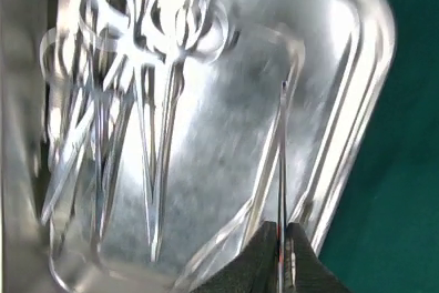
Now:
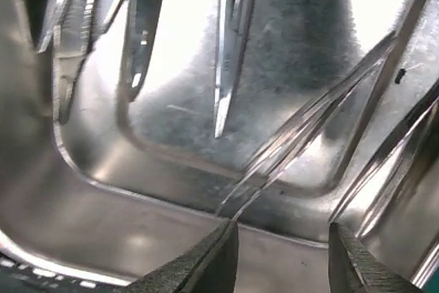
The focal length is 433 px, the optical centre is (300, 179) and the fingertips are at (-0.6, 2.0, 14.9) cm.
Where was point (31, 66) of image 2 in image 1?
[37, 227]
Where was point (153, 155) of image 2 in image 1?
[114, 276]
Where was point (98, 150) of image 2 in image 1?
[78, 273]
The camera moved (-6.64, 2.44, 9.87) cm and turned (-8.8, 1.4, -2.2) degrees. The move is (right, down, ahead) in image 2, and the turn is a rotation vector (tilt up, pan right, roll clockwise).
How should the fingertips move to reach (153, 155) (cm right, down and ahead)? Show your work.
In image 1: (114, 276)
Lens distortion: small
With the camera's turn undone = (114, 276) rotated by (8.8, -1.4, 2.2) degrees = (103, 201)
Shift in x = 103 - 153 = -50 px
Pixels from centre = 103 - 300 = -197 px
Depth = (focal length · move right - pixels from centre · move ahead) / shift = (433 · (-6.64) - (-197) · 9.87) / (-50) = (-2875.12 - (-1944.39)) / (-50) = -930.73 / (-50) = 18.6 cm
Right of the camera = (x - centre x) · depth / focal length = (153 - 300) · 18.6 / 433 = -6.3 cm
Down from the camera = (y - centre y) · depth / focal length = (155 - 179) · 18.6 / 433 = -1.0 cm
Offset = (right, down, depth) - fingertips = (-6.3, -1.0, 18.6) - (-0.6, 2.0, 14.9) = (-5.7, -3.0, 3.7) cm
Is that point where the fingertips would close? no
